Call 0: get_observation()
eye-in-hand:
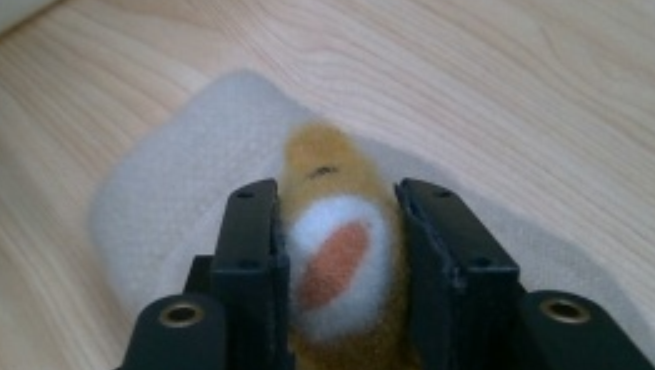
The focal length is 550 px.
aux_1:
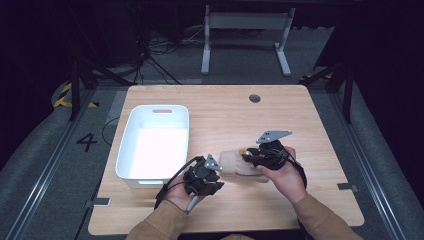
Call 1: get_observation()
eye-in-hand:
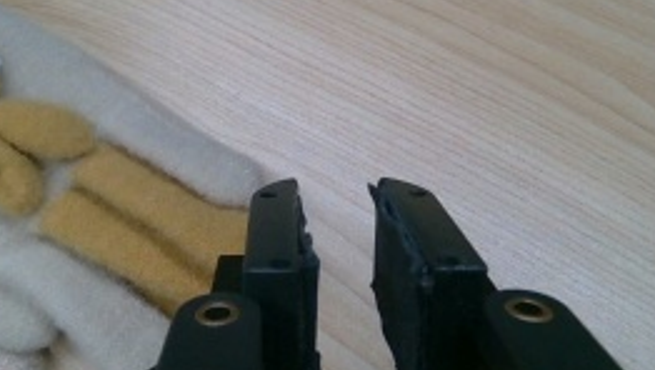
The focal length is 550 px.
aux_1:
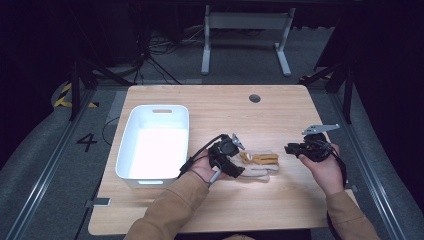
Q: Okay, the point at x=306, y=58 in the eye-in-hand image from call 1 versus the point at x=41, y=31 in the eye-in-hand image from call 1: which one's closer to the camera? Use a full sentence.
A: Out of the point at x=306, y=58 in the eye-in-hand image from call 1 and the point at x=41, y=31 in the eye-in-hand image from call 1, closest to the camera is the point at x=41, y=31 in the eye-in-hand image from call 1.
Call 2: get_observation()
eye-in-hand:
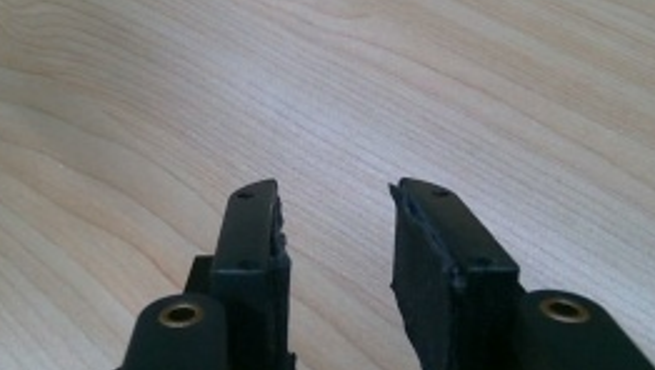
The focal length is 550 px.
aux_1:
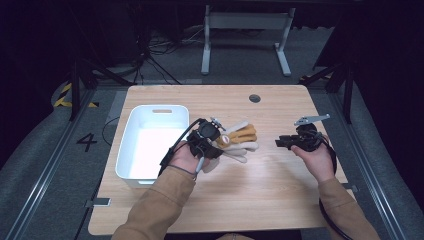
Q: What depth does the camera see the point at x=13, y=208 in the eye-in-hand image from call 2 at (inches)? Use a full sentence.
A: The point at x=13, y=208 in the eye-in-hand image from call 2 is at a depth of 7.6 inches.
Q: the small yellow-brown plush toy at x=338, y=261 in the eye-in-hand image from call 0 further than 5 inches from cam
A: No.
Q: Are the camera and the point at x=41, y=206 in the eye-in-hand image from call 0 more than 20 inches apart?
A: No.
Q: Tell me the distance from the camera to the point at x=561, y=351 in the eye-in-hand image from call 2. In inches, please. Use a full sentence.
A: Seen from the camera, the point at x=561, y=351 in the eye-in-hand image from call 2 lies at a depth of 2.5 inches.
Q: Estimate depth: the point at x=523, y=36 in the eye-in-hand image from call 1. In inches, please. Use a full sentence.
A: The z-distance from the camera to the point at x=523, y=36 in the eye-in-hand image from call 1 is 8.6 inches.
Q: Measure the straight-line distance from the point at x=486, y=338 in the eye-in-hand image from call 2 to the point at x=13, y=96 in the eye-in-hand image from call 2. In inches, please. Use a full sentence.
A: distance from the point at x=486, y=338 in the eye-in-hand image from call 2 to the point at x=13, y=96 in the eye-in-hand image from call 2 is roughly 8.6 inches
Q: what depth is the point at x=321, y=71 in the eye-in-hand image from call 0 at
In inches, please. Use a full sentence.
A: The point at x=321, y=71 in the eye-in-hand image from call 0 is at a depth of 8.9 inches.
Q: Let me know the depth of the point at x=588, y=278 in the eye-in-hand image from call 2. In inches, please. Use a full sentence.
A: The z-distance from the camera to the point at x=588, y=278 in the eye-in-hand image from call 2 is 6.5 inches.
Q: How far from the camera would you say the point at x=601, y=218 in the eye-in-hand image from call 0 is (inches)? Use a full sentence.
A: The point at x=601, y=218 in the eye-in-hand image from call 0 sits 7.7 inches from the camera.
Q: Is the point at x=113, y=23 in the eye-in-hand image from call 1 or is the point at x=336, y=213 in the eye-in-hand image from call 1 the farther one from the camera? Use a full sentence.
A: As for the point at x=113, y=23 in the eye-in-hand image from call 1 and the point at x=336, y=213 in the eye-in-hand image from call 1, the farther away is the point at x=113, y=23 in the eye-in-hand image from call 1.
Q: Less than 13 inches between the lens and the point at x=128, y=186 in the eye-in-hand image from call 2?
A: Yes.
